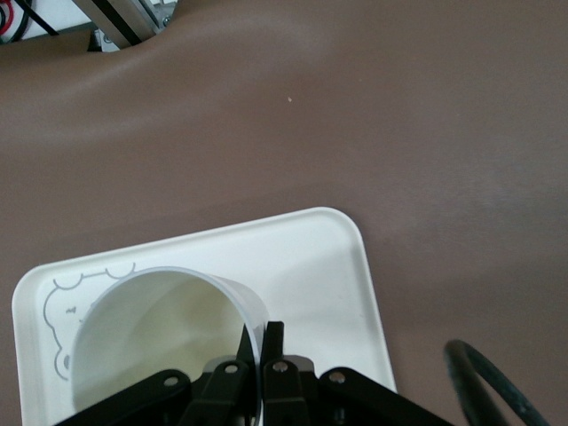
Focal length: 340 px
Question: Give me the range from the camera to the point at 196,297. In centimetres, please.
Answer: About 20.8 centimetres

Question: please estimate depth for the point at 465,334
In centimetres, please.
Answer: About 27.4 centimetres

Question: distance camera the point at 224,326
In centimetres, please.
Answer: About 21.5 centimetres

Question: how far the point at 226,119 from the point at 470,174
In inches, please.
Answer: About 8.6 inches

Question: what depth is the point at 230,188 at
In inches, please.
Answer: About 12.1 inches

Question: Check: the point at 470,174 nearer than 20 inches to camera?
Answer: Yes

